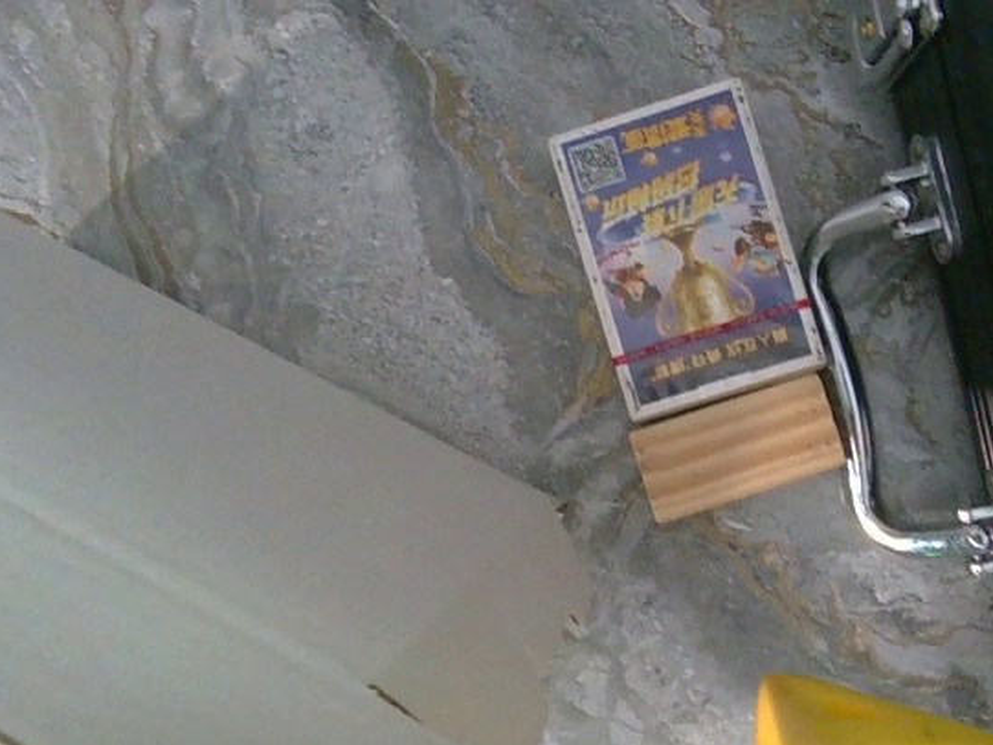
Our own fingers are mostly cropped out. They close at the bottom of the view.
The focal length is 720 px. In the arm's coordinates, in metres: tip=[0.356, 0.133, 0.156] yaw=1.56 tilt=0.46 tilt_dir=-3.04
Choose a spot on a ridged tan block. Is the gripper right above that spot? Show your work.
Ridged tan block: at (738, 448)
Spot straight below the gripper: (614, 557)
Error right in the image ≈ 0.038 m
Error up in the image ≈ 0.034 m
Image right, in the arm's axes = (cos(yaw), sin(yaw)) = (cos(1.56), sin(1.56)) = (0.011, 1.000)
Image up, in the arm's axes = (-sin(yaw), cos(yaw)) = (-1.000, 0.011)
Move = error right × image right + error up × image up = 0.038 × (0.011, 1.000) + 0.034 × (-1.000, 0.011) = (-0.034, 0.038) m
Goal = tip + move = (0.356, 0.133) + (-0.034, 0.038) = (0.322, 0.171) m
Length of the move = √((-0.034)² + 0.038²) = 0.051 m
Lined up (within 0.02 m)? 0.051 ≥ 0.02, so no
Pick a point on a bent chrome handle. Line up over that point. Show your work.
Bent chrome handle: at (914, 206)
Spot straight below the gripper: (614, 557)
Error right in the image ≈ 0.085 m
Error up in the image ≈ 0.099 m
Image right, in the arm's axes = (cos(yaw), sin(yaw)) = (cos(1.56), sin(1.56)) = (0.011, 1.000)
Image up, in the arm's axes = (-sin(yaw), cos(yaw)) = (-1.000, 0.011)
Move = error right × image right + error up × image up = 0.085 × (0.011, 1.000) + 0.099 × (-1.000, 0.011) = (-0.098, 0.086) m
Goal = tip + move = (0.356, 0.133) + (-0.098, 0.086) = (0.258, 0.219) m
Length of the move = √((-0.098)² + 0.086²) = 0.130 m
Lined up to begin with (within 0.02 m)? 0.130 ≥ 0.02, so no
